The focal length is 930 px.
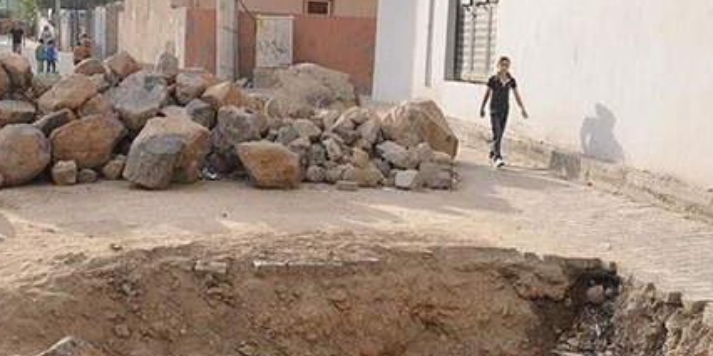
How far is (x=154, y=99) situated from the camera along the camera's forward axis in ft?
33.1

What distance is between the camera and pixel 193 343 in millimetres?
5938

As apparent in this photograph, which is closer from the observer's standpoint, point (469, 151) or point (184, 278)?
point (184, 278)

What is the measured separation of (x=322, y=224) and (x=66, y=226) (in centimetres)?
202

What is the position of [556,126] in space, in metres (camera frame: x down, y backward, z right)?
(-0.64, -11.64, 2.49)

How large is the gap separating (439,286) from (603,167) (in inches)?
156

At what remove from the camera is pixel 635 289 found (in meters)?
6.31

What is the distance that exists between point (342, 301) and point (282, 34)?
17.9 meters

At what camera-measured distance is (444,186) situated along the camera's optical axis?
9805mm

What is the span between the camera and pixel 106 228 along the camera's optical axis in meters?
7.21

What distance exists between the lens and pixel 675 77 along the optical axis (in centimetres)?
899

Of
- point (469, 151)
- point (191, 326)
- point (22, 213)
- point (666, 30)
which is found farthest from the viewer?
point (469, 151)

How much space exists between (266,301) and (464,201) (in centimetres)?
334

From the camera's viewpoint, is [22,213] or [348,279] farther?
[22,213]

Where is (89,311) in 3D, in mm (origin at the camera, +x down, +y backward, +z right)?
(815, -5655, -1624)

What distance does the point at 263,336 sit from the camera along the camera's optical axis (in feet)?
20.2

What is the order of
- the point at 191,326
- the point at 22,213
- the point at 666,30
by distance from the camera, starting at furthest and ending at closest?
the point at 666,30 → the point at 22,213 → the point at 191,326

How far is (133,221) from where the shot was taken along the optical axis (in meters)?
7.46

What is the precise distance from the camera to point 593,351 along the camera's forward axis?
6351 millimetres

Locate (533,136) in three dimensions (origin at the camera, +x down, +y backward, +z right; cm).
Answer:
(-55, -1233, 233)

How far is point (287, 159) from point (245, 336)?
11.3 ft

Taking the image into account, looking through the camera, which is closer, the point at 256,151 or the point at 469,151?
the point at 256,151

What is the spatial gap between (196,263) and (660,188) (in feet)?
15.5
